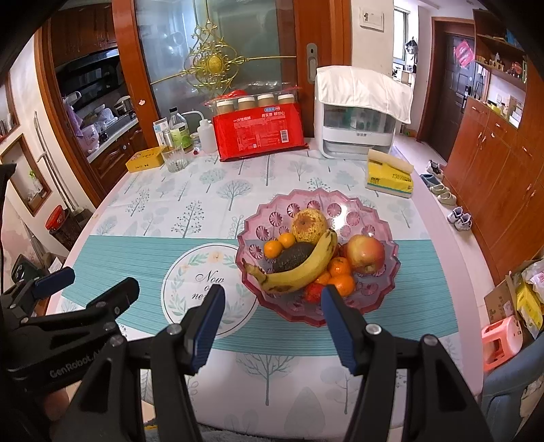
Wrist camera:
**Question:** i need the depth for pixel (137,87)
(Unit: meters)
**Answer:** About 0.577m.

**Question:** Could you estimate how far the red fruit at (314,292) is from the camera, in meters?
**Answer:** Roughly 0.296m from the viewpoint.

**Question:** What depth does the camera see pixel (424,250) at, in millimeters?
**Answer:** Estimated at 379mm.

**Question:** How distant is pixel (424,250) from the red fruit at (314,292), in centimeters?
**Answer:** Around 29.8cm.

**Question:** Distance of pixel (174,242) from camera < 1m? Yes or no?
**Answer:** yes

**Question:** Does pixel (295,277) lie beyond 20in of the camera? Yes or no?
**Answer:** no

